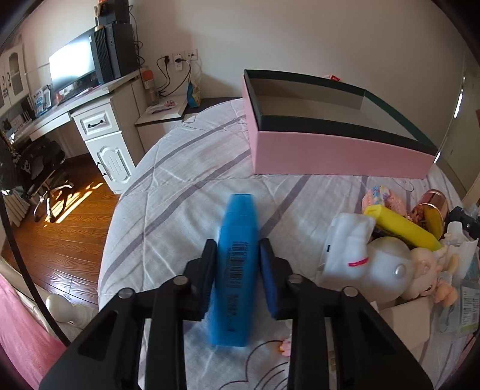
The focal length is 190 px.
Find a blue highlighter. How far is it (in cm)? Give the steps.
Position in the image: (237, 249)
Edges: (216, 267), (257, 272)
Size in pixels = √((257 − 216)² + (272 − 267)²) = 41 px
Physical size ≈ 2.3 cm
Distance = focal length × physical size ÷ size in pixels = 190 × 2.3 ÷ 41 = 10.7 cm
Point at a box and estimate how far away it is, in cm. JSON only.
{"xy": [314, 125], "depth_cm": 13.8}
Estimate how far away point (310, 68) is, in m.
1.04
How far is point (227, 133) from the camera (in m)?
0.22
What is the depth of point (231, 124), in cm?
23.9
